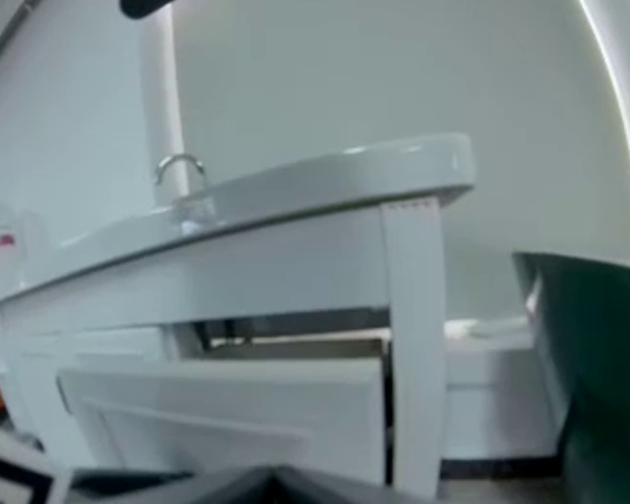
Operator: I'd like the distance from the camera to point (x=452, y=230). [mm]
Robot: It's about 835 millimeters away.
Operator: Point to a faucet, then give the depth in mm. Not visible? Then just say "unknown".
Robot: (x=196, y=163), 757 millimeters
Operator: how far away is point (x=45, y=173) from point (x=50, y=165)
[mm]
Robot: ~69 millimeters
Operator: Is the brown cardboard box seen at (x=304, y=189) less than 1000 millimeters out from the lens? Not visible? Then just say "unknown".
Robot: unknown
